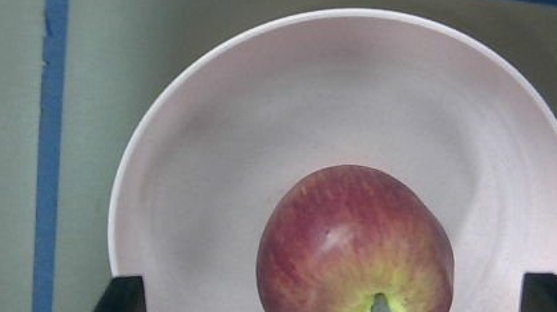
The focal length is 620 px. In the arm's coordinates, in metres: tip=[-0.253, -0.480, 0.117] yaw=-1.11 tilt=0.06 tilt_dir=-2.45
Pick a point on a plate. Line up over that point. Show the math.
Plate: at (391, 92)
Where the gripper would land: (318, 194)
Gap right in the image ≈ 0.033 m
Gap up in the image ≈ 0.030 m
Image right, in the arm's axes = (cos(yaw), sin(yaw)) = (cos(-1.11), sin(-1.11)) = (0.445, -0.896)
Image up, in the arm's axes = (-sin(yaw), cos(yaw)) = (0.896, 0.445)
Move = gap right * image right + gap up * image up = 0.033 * (0.445, -0.896) + 0.030 * (0.896, 0.445) = (0.042, -0.016) m
Target = tip + move = (-0.253, -0.480) + (0.042, -0.016) = (-0.211, -0.496) m
Distance to move = sqrt(0.042^2 + (-0.016)^2) = 0.045 m
Lined up to begin with (within 0.02 m)? 0.045 >= 0.02, so no
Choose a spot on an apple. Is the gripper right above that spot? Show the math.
Apple: at (352, 251)
Where the gripper would land: (318, 194)
Gap right in the image ≈ 0.011 m
Gap up in the image ≈ -0.012 m
Image right, in the arm's axes = (cos(yaw), sin(yaw)) = (cos(-1.11), sin(-1.11)) = (0.445, -0.896)
Image up, in the arm's axes = (-sin(yaw), cos(yaw)) = (0.896, 0.445)
Move = gap right * image right + gap up * image up = 0.011 * (0.445, -0.896) + (-0.012) * (0.896, 0.445) = (-0.006, -0.015) m
Target = tip + move = (-0.253, -0.480) + (-0.006, -0.015) = (-0.259, -0.495) m
Distance to move = sqrt((-0.006)^2 + (-0.015)^2) = 0.016 m
Lined up (within 0.02 m)? 0.016 < 0.02, so yes
